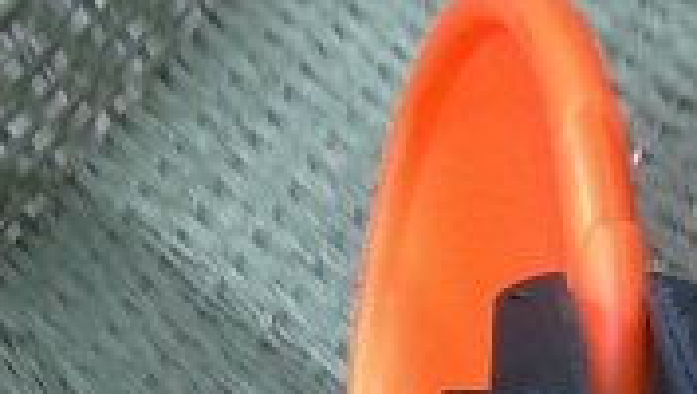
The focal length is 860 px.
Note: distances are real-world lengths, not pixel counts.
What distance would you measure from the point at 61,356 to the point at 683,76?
0.771 feet

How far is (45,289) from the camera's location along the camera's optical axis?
0.340 metres

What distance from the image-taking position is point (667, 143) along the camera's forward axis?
25.3 cm

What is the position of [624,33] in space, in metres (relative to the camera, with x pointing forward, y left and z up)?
(0.276, -0.091, 0.054)

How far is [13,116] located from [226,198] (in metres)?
0.078

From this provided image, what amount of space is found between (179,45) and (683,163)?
205mm

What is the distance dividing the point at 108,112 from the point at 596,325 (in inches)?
11.66

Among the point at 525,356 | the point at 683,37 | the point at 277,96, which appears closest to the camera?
the point at 525,356

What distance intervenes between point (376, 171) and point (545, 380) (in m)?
0.222

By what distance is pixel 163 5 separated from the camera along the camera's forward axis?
34.7cm

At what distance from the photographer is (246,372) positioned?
0.939 ft

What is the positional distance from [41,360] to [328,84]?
0.140m

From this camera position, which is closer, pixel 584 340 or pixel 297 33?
pixel 584 340

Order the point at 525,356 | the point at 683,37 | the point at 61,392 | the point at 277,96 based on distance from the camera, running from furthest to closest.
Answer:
the point at 277,96 → the point at 61,392 → the point at 683,37 → the point at 525,356

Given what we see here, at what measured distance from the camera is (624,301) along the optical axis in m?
0.087

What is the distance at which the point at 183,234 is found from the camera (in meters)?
0.324

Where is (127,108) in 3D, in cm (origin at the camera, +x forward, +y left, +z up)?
(35.9, 8.2, 3.3)

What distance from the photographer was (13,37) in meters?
0.317

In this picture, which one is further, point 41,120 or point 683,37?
point 41,120

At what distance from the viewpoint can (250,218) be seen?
312mm

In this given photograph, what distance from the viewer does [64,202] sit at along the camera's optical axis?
354mm

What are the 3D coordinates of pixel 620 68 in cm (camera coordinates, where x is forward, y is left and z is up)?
(27.2, -8.8, 4.2)
